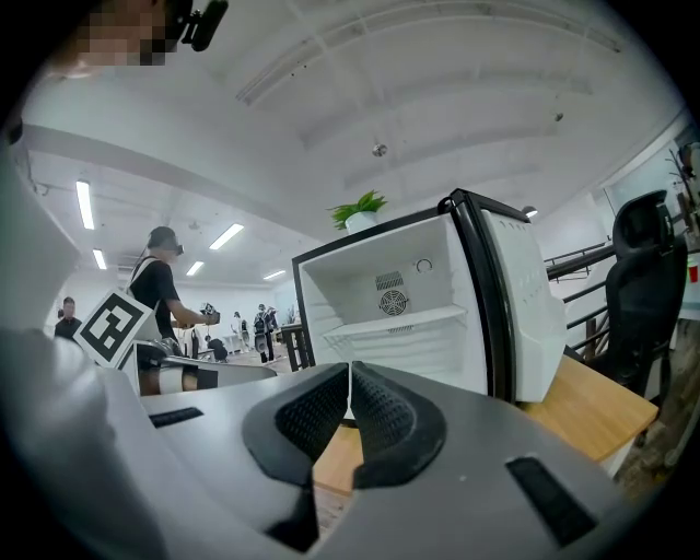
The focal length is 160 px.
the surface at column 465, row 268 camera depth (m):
0.27
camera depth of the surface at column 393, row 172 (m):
2.73
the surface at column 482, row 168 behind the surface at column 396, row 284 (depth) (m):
2.13
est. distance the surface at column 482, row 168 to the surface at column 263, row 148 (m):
4.14
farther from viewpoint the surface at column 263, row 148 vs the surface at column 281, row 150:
surface at column 281, row 150
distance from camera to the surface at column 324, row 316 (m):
0.44
